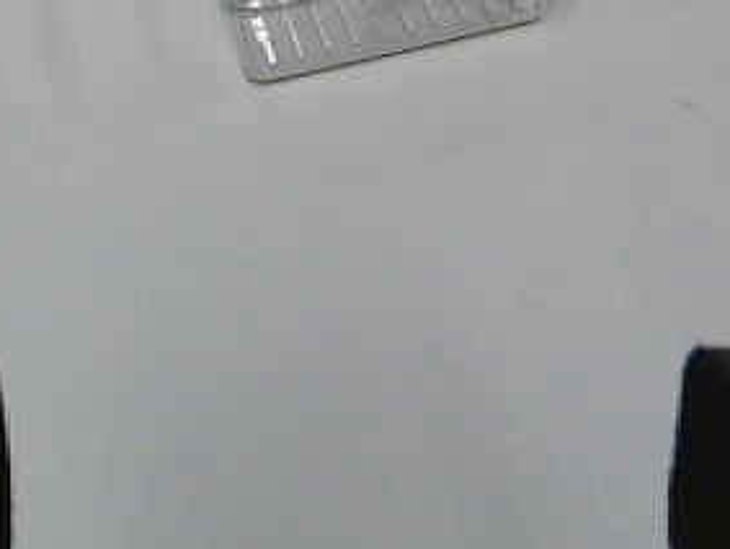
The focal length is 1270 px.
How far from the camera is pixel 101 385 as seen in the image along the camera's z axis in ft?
1.308

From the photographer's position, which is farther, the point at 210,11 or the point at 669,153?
the point at 210,11

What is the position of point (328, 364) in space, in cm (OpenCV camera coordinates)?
(-1.1, 2.8, 40.4)

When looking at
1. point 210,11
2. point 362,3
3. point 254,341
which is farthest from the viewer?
point 210,11

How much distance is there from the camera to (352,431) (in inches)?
15.41

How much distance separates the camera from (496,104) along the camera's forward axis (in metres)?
0.463

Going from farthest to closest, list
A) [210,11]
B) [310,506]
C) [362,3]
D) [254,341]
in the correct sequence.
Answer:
[210,11] > [362,3] > [254,341] > [310,506]

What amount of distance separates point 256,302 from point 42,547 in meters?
0.098

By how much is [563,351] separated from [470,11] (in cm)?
13.9

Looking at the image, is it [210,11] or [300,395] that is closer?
[300,395]

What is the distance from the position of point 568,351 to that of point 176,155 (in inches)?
5.97

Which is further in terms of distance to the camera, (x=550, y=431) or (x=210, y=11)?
(x=210, y=11)

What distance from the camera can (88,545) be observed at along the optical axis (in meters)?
0.372

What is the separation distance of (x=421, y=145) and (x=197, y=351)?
111 millimetres

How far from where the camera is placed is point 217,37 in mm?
480

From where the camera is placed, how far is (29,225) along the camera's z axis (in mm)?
431

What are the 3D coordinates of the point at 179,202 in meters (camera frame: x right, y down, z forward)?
(-0.064, -0.025, 0.438)

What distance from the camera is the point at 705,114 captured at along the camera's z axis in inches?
18.19

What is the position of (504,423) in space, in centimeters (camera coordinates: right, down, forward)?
(4.2, 4.4, 39.4)

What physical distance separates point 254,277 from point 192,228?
1.16 inches

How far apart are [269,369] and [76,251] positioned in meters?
0.080

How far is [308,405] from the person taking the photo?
39.6 cm

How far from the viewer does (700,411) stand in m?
0.115
